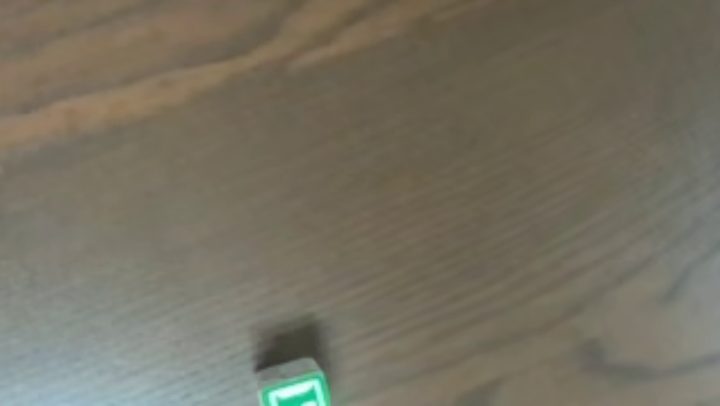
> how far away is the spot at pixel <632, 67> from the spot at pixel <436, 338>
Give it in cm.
17.4 cm.
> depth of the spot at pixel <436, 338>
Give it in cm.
37.3 cm.
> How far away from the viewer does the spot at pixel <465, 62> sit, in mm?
374 mm.
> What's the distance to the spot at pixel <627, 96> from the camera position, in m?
0.393 m.
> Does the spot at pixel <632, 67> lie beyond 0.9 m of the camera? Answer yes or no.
No.
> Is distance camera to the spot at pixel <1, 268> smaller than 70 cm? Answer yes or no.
Yes.
